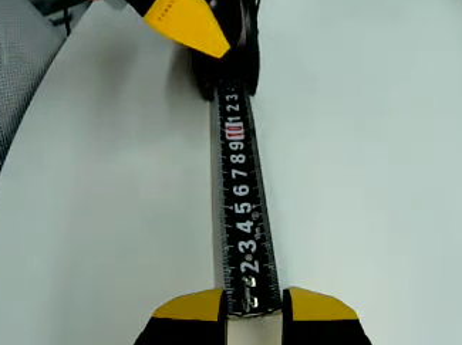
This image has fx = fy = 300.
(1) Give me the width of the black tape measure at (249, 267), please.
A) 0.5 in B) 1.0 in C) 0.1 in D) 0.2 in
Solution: B
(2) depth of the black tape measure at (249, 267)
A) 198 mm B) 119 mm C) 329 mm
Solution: B
